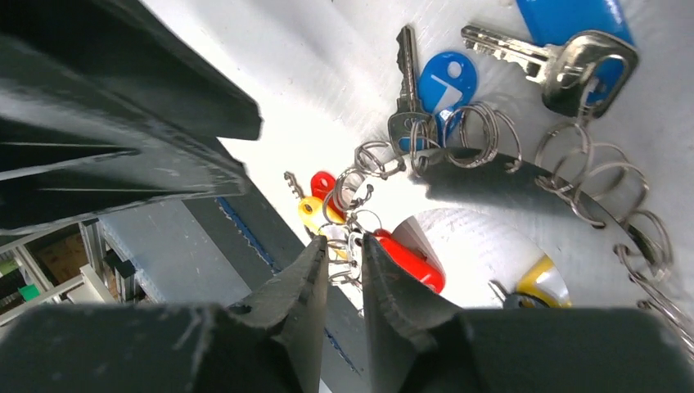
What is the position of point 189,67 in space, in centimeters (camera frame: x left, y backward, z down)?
(5.4, -12.0, -4.5)

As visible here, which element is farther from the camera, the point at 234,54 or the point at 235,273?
the point at 235,273

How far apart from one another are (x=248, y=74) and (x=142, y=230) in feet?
1.294

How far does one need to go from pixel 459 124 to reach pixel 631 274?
0.259 ft

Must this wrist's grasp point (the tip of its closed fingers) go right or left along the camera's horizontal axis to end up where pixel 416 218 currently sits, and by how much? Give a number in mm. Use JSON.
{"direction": "right", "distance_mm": 35}

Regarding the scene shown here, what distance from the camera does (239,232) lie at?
0.306m

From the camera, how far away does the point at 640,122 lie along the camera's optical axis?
106 mm

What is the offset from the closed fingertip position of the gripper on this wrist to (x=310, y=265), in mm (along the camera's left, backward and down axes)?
(10, 43, 2)

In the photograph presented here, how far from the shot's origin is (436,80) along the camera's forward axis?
0.137m

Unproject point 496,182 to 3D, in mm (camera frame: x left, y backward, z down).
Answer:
(-56, -134, -7)

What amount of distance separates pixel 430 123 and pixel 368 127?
3.6 centimetres

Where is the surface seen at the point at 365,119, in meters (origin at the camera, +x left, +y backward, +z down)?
(-0.008, -0.169, -0.038)

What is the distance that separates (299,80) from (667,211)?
0.526ft

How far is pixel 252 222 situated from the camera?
11.45 inches

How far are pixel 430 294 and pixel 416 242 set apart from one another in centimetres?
9.6

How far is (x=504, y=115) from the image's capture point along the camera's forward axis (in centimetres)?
12.3

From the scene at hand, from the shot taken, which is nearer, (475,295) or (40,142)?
(40,142)

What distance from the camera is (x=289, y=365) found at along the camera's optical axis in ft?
0.174

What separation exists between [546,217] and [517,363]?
0.376 ft

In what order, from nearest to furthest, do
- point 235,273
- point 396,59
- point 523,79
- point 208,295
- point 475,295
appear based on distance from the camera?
point 523,79, point 396,59, point 475,295, point 235,273, point 208,295

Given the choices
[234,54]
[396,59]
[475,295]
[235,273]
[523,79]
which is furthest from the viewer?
[235,273]

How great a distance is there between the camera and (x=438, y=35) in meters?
0.131

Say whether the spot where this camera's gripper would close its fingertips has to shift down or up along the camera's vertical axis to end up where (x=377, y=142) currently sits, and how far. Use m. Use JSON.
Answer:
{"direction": "up", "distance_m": 0.045}

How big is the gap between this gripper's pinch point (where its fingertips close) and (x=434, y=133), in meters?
0.058

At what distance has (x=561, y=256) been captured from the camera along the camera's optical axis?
0.131 m

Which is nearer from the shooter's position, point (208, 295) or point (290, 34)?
point (290, 34)

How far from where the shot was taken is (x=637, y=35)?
0.322 ft
